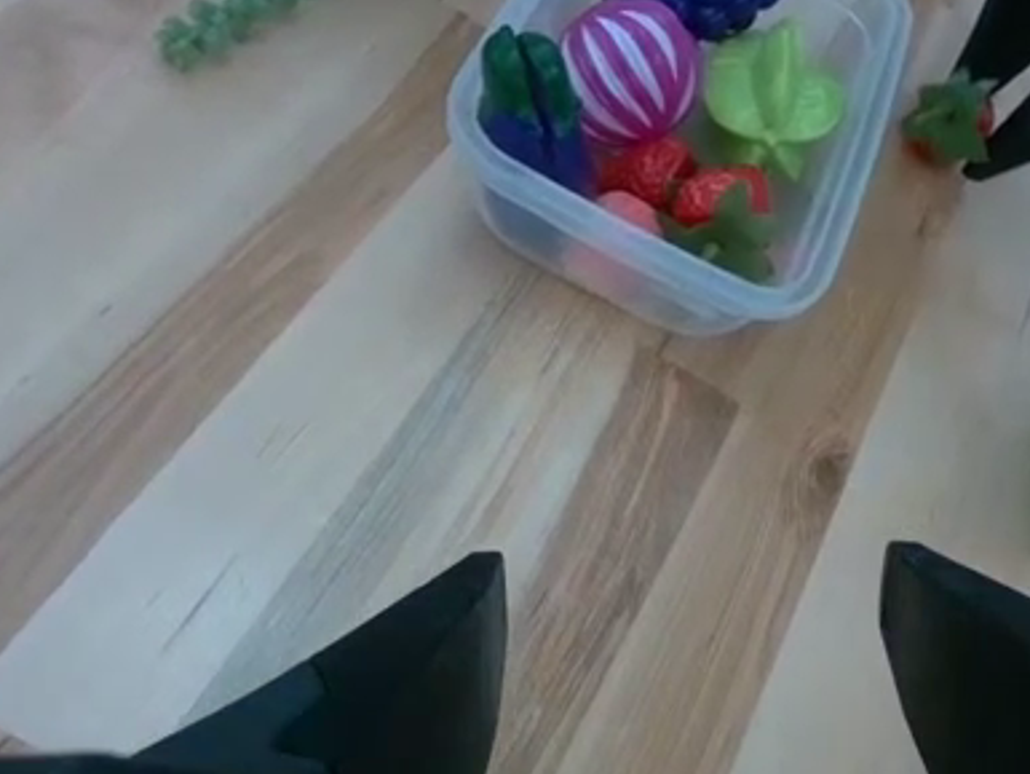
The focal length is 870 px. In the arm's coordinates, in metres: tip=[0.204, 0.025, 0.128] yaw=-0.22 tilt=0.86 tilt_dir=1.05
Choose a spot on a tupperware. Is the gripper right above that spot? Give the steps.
Tupperware: pixel (670, 105)
Going straight down, the gripper lands at: (482, 730)
Error right in the image ~ 0.041 m
Error up in the image ~ 0.191 m
Image right, in the arm's axes = (cos(yaw), sin(yaw)) = (cos(-0.22), sin(-0.22)) = (0.976, -0.218)
Image up, in the arm's axes = (-sin(yaw), cos(yaw)) = (0.218, 0.976)
Move = error right * image right + error up * image up = 0.041 * (0.976, -0.218) + 0.191 * (0.218, 0.976) = (0.082, 0.177) m
Goal = tip + move = (0.204, 0.025) + (0.082, 0.177) = (0.286, 0.202) m
Distance to move = sqrt(0.082**2 + 0.177**2) = 0.195 m
Lined up (within 0.02 m)? 0.195 >= 0.02, so no
